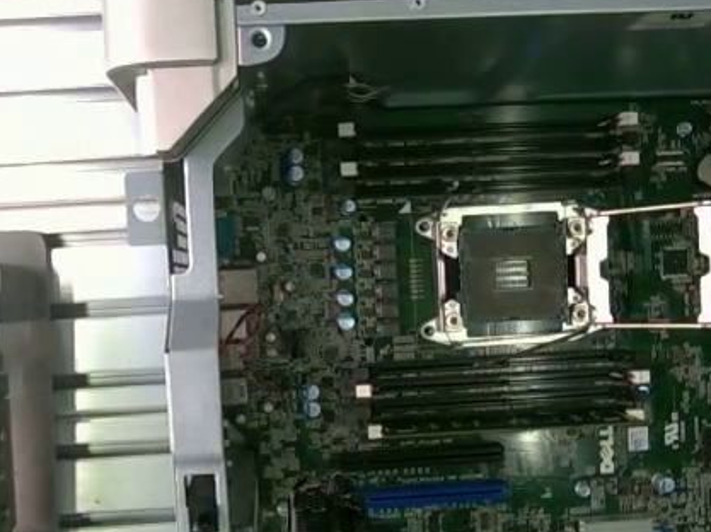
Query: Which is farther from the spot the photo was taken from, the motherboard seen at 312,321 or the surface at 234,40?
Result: motherboard seen at 312,321
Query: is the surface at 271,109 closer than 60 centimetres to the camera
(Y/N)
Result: Y.
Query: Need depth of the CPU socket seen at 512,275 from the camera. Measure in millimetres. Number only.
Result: 371
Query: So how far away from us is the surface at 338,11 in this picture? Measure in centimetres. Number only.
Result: 21.5
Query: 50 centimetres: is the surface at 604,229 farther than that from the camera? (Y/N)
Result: N.
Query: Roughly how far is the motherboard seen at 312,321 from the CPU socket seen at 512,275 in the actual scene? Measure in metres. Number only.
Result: 0.110
